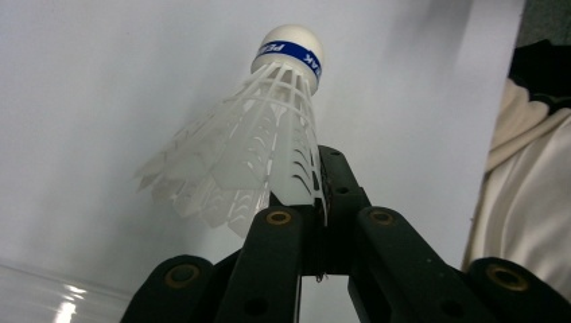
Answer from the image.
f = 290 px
1. Estimate the camera's range to pixel (74,117).
21.3 cm
2. depth of pixel (431,186)
25.0 cm
3. camera distance: pixel (59,136) less than pixel (535,121)? Return a boolean.
true
4. the depth at pixel (109,211)?
21.1 cm
5. Is pixel (462,89) less than 34 cm away from where the picture was taken? Return a boolean.
true
6. How far from the camera would you say pixel (542,276) is?
27.7 cm
7. How far is pixel (542,276) away from pixel (59,136)?
43.2 cm
